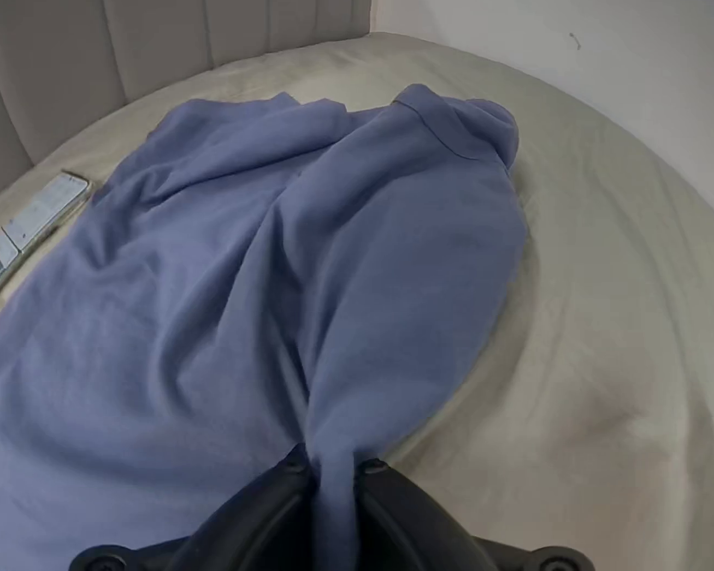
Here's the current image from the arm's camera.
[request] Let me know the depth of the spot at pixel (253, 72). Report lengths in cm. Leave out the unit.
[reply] 37.8
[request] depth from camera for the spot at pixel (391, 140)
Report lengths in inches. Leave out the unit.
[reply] 6.0
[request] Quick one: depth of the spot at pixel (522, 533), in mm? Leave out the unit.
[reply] 86
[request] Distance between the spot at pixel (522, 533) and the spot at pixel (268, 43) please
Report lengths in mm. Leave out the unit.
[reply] 746
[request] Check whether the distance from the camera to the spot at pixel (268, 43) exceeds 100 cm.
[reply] No
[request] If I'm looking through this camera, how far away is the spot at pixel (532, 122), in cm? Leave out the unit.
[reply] 35.3
